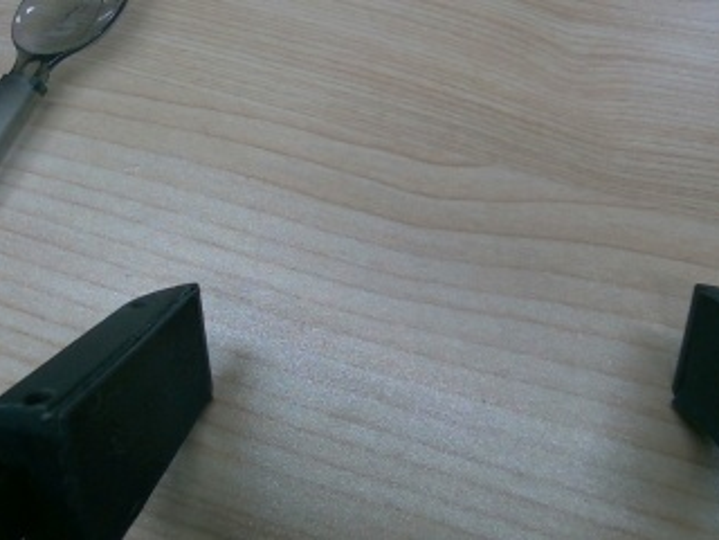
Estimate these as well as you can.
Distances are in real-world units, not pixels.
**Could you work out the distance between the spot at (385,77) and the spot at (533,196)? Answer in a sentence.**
Between the spot at (385,77) and the spot at (533,196), the distance is 5.4cm.

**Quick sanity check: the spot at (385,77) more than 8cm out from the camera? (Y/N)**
Y

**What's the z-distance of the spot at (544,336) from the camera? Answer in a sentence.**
Looking through the camera, the spot at (544,336) is about 9.9cm away.

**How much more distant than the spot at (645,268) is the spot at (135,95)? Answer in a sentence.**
How much farther the spot at (135,95) is than the spot at (645,268) from the camera: 3.5cm.

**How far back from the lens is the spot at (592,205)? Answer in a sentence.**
From where the picture was taken, the spot at (592,205) is about 11.2cm away.

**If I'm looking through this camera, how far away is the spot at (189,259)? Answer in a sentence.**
Relative to the camera, the spot at (189,259) sits at a depth of 11.4cm.

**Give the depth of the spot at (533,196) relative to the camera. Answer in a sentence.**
The spot at (533,196) has a depth from the camera of 11.4cm.

